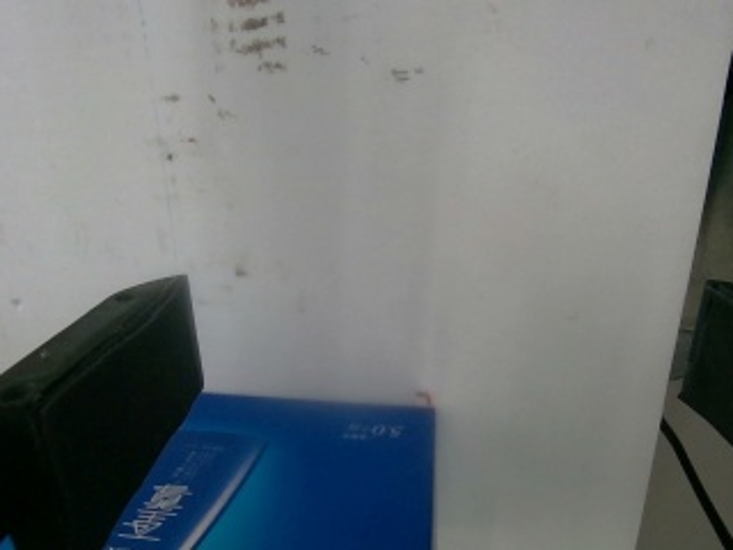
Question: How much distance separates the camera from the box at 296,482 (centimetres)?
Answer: about 24.8 cm

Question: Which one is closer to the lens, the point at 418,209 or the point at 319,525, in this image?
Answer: the point at 319,525

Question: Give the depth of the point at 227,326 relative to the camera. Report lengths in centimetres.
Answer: about 31.5 cm

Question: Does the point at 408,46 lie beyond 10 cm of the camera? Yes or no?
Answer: yes

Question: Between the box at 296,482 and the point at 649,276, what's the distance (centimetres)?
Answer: about 22.0 cm

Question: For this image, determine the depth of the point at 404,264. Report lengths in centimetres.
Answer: about 28.8 cm

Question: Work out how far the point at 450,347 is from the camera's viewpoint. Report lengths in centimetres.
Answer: about 29.9 cm

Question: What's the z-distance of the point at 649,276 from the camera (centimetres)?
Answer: about 27.1 cm

